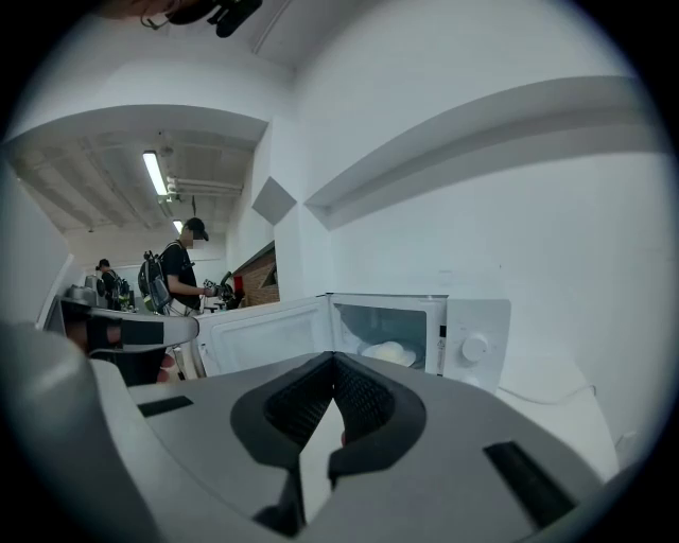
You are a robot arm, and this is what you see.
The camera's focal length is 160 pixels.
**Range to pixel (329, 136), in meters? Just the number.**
0.632

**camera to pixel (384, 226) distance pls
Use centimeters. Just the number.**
65.1

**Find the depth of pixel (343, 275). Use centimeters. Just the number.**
85.7

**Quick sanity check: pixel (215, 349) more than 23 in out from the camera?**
no

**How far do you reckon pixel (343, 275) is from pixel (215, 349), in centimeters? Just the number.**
66.6

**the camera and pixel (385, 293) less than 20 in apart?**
yes

